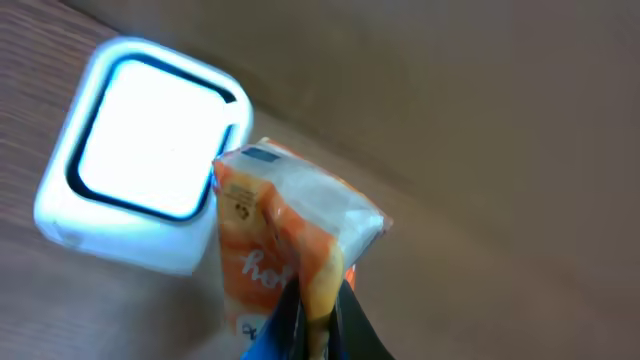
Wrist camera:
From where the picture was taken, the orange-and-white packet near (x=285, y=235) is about 7.2 centimeters away.
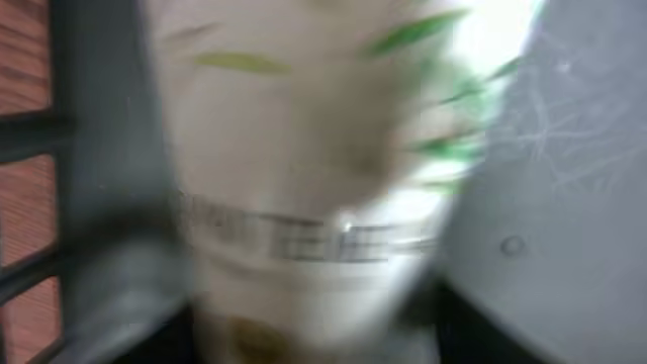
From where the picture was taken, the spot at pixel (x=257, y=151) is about 7.1 centimeters away.
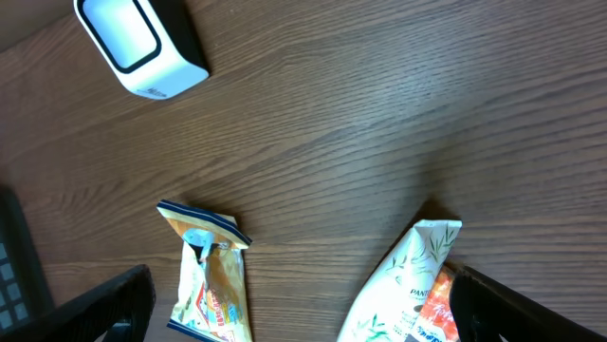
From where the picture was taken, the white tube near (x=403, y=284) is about 28.1 centimeters away.
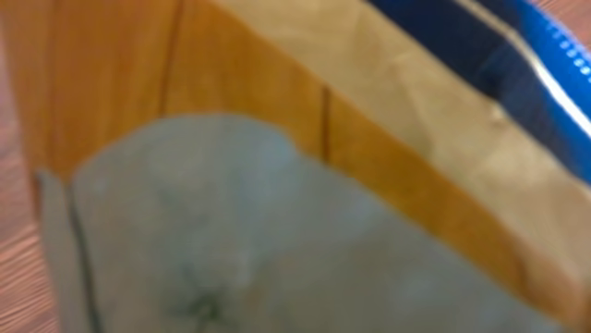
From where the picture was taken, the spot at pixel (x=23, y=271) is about 26.0 centimeters away.
